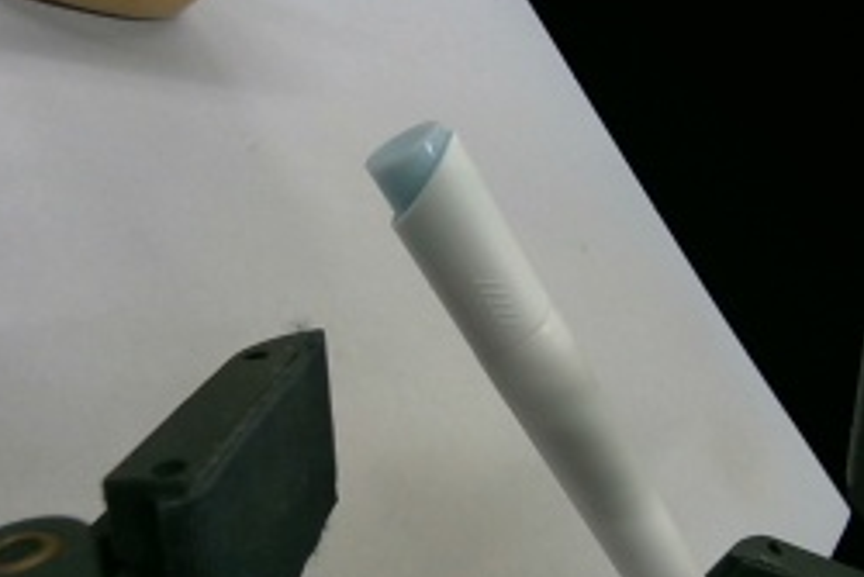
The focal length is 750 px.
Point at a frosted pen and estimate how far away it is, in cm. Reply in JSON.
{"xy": [451, 226], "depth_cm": 9.1}
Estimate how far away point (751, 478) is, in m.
0.422
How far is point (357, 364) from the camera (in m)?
0.232
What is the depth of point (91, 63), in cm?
21.4
